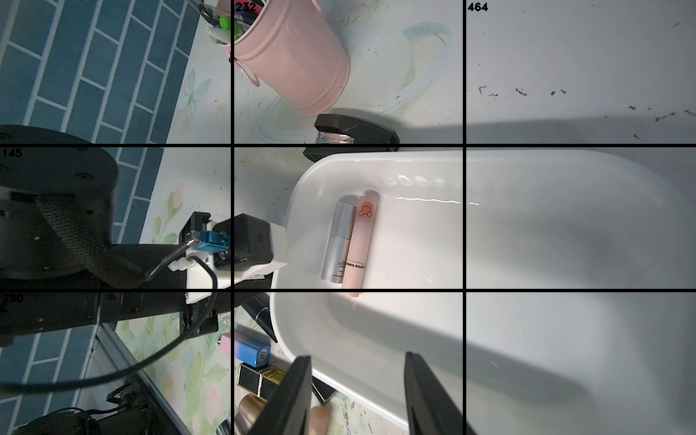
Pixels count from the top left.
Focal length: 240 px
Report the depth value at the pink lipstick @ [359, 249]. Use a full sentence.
The camera is separated from the pink lipstick @ [359, 249] by 23.8 centimeters.
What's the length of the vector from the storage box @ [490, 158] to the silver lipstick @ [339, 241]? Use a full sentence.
A straight line from the storage box @ [490, 158] to the silver lipstick @ [339, 241] would be 14.5 centimeters long.
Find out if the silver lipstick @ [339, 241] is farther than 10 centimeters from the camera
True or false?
True.
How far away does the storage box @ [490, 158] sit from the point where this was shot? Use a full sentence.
The storage box @ [490, 158] sits 16.0 centimeters from the camera.
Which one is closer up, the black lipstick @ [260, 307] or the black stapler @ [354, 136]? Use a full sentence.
Of the two, the black lipstick @ [260, 307] and the black stapler @ [354, 136], the one nearest the camera is the black stapler.
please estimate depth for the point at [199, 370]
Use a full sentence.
The z-distance from the camera to the point at [199, 370] is 35.8 centimeters.
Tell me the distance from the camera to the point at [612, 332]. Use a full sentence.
From where the picture was taken, the point at [612, 332] is about 15.6 centimeters away.
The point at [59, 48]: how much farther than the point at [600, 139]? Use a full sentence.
With the point at [600, 139] set to zero depth, the point at [59, 48] sits at 25.7 centimeters.
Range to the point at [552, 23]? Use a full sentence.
The photo places the point at [552, 23] at a depth of 20.5 centimeters.
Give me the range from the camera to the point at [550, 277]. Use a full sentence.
Measured from the camera, the point at [550, 277] is 17.8 centimeters away.
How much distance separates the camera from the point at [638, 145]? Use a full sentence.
The camera sees the point at [638, 145] at a depth of 16.7 centimeters.
